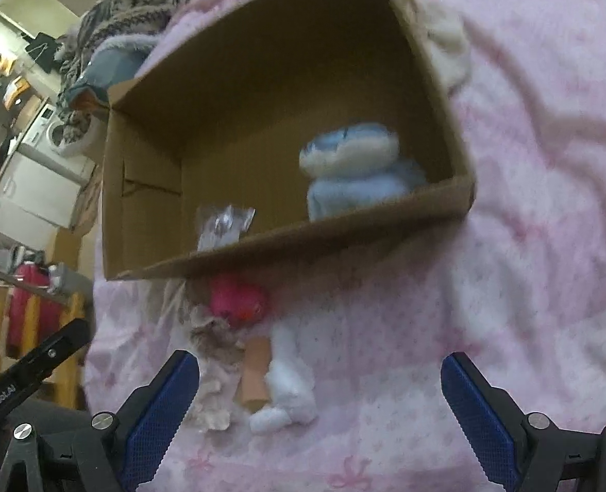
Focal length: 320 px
far object the surface at 514,166 vs the surface at 587,219: the surface at 514,166
depth excess of the surface at 67,316 over the surface at 541,43: 41.1 inches
depth at the surface at 213,51: 9.1 inches
the surface at 67,316 distance from the surface at 213,51: 62.5 inches
camera depth of the surface at 79,231: 80.8 inches
the surface at 254,365 depth value: 8.1 inches
Distance (the surface at 541,43, the surface at 79,231): 107.2 inches
